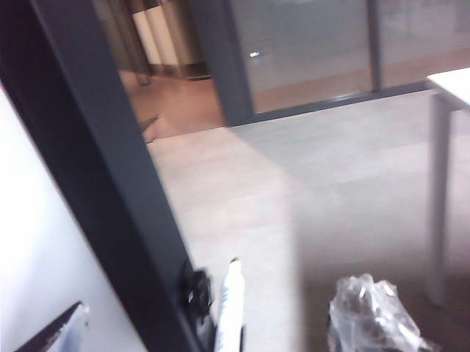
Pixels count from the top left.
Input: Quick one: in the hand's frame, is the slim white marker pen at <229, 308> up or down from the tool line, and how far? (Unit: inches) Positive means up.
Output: -4.3
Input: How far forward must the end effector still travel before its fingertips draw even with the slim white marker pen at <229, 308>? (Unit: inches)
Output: 3.2
